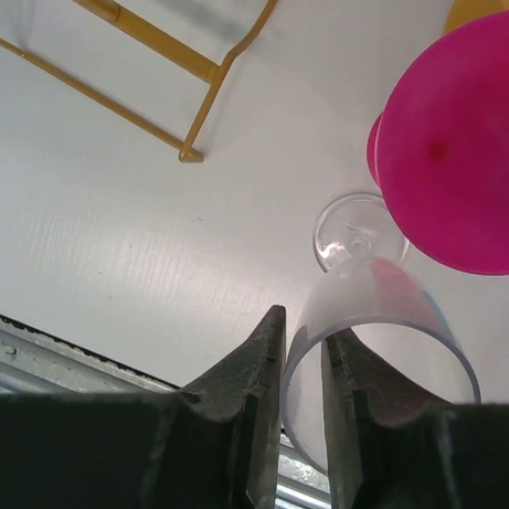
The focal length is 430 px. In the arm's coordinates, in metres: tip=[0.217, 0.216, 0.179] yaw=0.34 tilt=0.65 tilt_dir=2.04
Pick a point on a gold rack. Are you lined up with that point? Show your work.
Gold rack: at (212, 72)
Going straight down, the gripper lands at: (326, 228)
Error right in the image: about -0.066 m
Error up in the image: about 0.100 m
Image right, in the arm's axes = (cos(yaw), sin(yaw)) = (cos(0.34), sin(0.34)) = (0.943, 0.333)
Image up, in the arm's axes = (-sin(yaw), cos(yaw)) = (-0.333, 0.943)
Move = error right * image right + error up * image up = -0.066 * (0.943, 0.333) + 0.100 * (-0.333, 0.943) = (-0.096, 0.072) m
Goal = tip + move = (0.217, 0.216) + (-0.096, 0.072) = (0.121, 0.288) m
Distance to move = sqrt((-0.096)^2 + 0.072^2) = 0.120 m
Lined up (within 0.02 m)? 0.120 >= 0.02, so no
